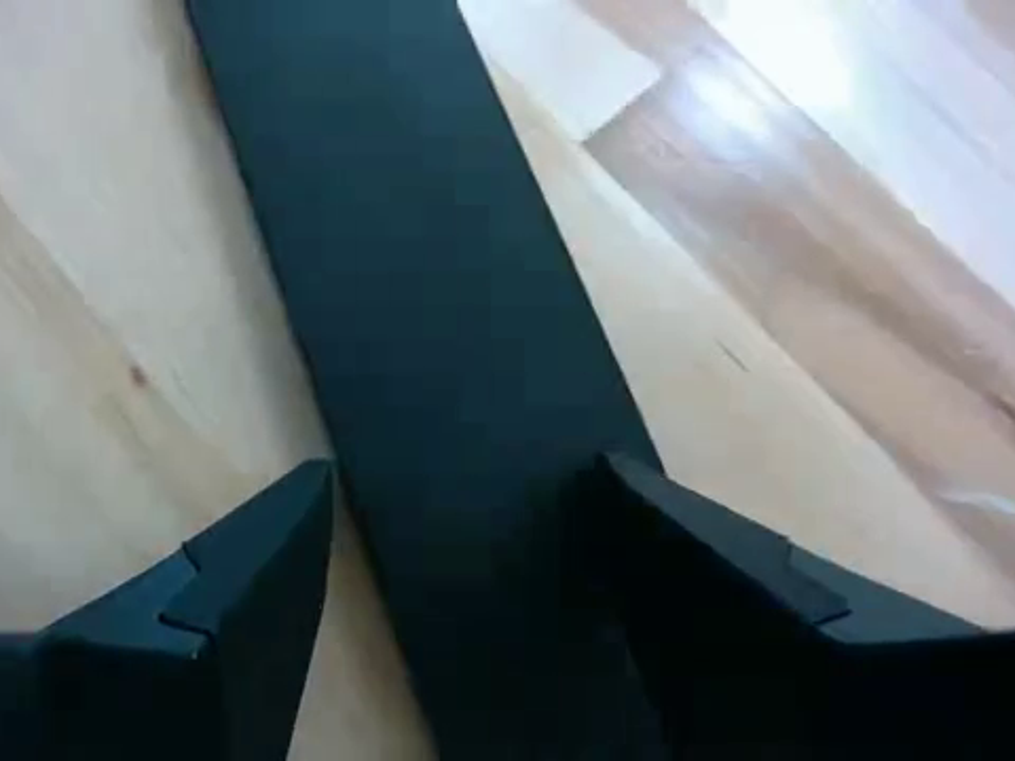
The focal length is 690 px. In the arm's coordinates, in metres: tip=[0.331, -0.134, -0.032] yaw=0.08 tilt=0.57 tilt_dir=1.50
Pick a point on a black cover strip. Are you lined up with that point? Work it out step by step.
Black cover strip: at (476, 402)
Where the gripper would land: (490, 493)
Offset right in the image: about -0.003 m
Offset up in the image: about 0.013 m
Image right, in the arm's axes = (cos(yaw), sin(yaw)) = (cos(0.08), sin(0.08)) = (0.997, 0.080)
Image up, in the arm's axes = (-sin(yaw), cos(yaw)) = (-0.080, 0.997)
Move = offset right * image right + offset up * image up = -0.003 * (0.997, 0.080) + 0.013 * (-0.080, 0.997) = (-0.004, 0.013) m
Target = tip + move = (0.331, -0.134) + (-0.004, 0.013) = (0.327, -0.121) m
Distance to move = sqrt((-0.004)^2 + 0.013^2) = 0.014 m
Lined up (within 0.02 m)? 0.014 < 0.02, so yes
